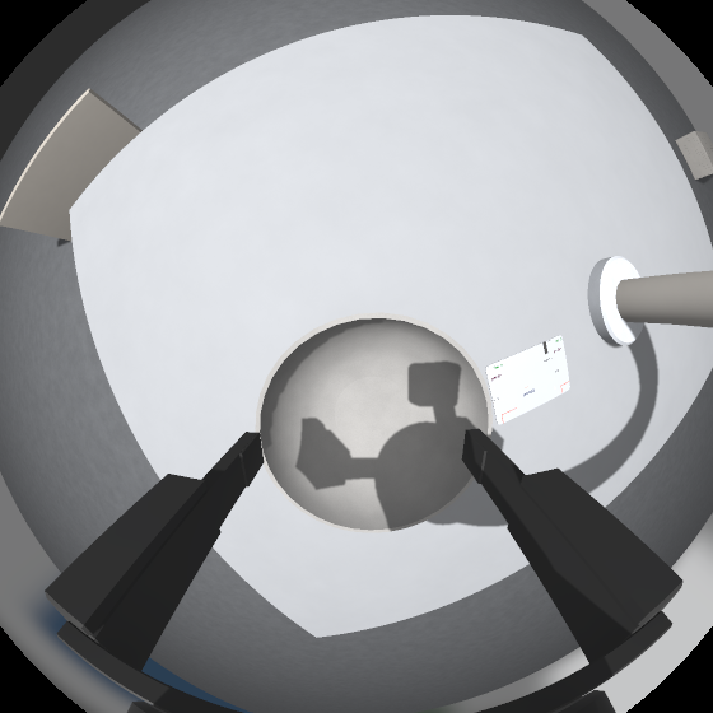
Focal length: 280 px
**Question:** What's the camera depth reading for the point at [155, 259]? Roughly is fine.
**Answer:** 20 centimetres.

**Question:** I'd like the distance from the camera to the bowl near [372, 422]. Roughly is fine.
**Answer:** 21 centimetres.

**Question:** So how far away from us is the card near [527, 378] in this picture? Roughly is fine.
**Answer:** 21 centimetres.

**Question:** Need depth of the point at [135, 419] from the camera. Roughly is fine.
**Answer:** 22 centimetres.

